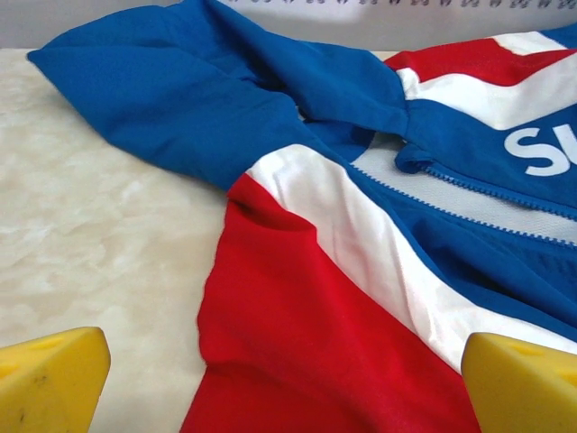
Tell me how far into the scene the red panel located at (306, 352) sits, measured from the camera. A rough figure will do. 14 cm.
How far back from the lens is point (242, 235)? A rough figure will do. 18 cm.
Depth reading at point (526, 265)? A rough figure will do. 18 cm.
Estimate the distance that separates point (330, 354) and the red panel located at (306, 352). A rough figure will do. 1 cm.
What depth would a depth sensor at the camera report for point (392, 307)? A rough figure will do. 15 cm.
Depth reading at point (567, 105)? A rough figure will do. 26 cm.
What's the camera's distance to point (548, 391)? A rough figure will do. 7 cm.
